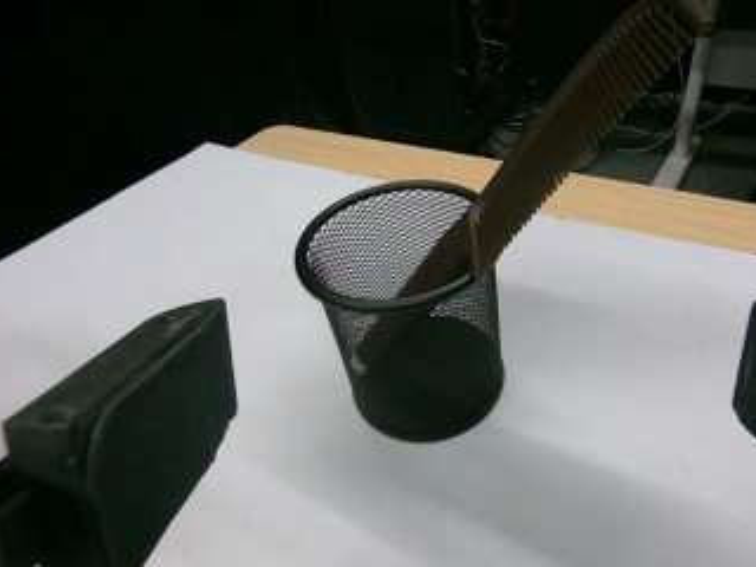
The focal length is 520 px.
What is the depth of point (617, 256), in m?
0.339
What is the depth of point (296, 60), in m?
1.405
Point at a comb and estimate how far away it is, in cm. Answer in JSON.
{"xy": [648, 38], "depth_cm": 14.3}
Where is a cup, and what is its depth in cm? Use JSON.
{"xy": [428, 383], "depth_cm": 22.8}
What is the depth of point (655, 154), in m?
1.639
